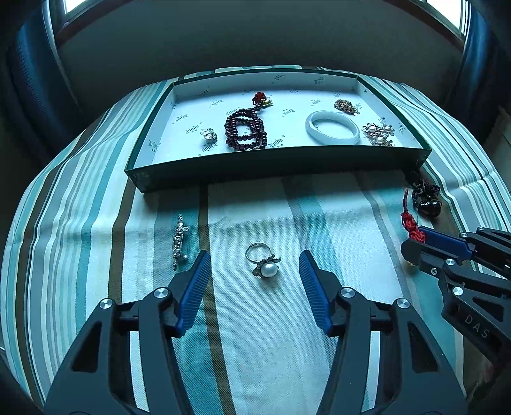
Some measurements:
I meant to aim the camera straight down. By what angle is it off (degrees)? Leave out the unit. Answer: 32
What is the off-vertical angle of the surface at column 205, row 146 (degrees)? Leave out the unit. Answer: 90
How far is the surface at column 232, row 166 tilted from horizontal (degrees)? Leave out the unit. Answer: 86
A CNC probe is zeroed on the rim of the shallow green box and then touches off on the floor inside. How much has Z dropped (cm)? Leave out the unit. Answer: 3.4
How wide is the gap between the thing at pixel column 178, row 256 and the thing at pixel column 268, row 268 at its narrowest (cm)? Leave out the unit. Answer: 4.4
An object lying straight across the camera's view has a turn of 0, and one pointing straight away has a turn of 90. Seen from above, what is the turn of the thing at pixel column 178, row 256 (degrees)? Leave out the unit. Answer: 88
